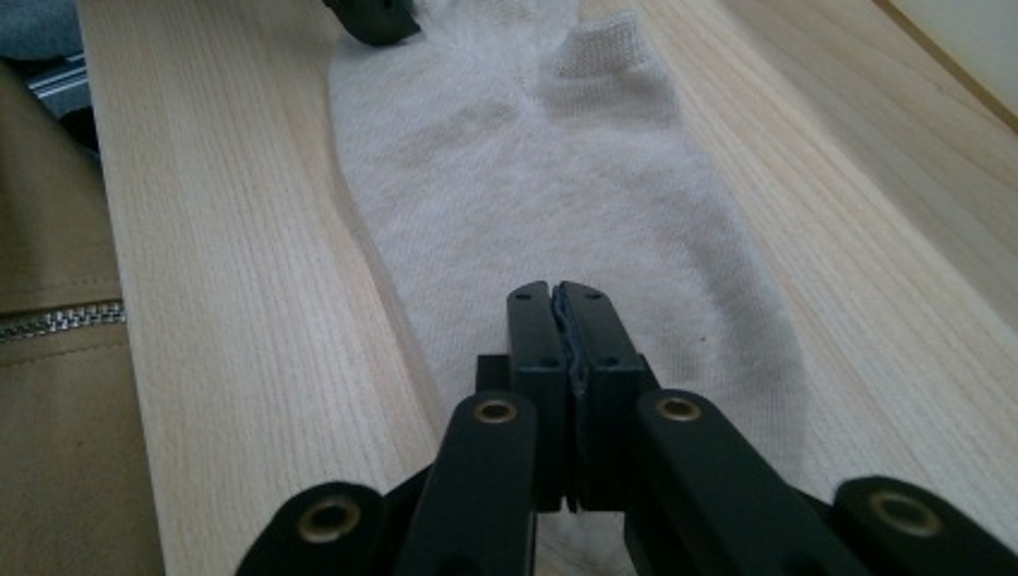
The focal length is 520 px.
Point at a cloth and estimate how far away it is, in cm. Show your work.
Position in the image: (529, 171)
Opposite edges: (411, 333), (723, 185)
Size in pixels = sqrt((723 - 411)^2 + (333 - 185)^2) = 345 px
True size ≈ 9.1 cm
Depth = focal length * true size / size in pixels = 520 * 9.1 / 345 = 13.7 cm
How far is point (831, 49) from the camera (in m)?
0.159
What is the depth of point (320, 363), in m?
0.130
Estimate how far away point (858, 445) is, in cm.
11.3
